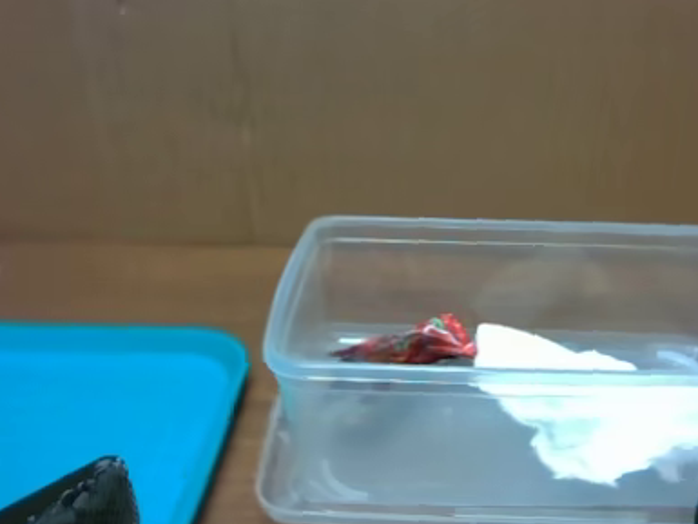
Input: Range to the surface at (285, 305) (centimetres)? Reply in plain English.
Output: From where the picture was taken, the surface at (285, 305) is about 31.6 centimetres away.
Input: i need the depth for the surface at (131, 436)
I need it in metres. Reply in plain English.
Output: Seen from the camera, the surface at (131, 436) lies at a depth of 0.382 metres.
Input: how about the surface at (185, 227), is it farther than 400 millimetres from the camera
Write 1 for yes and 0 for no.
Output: 1
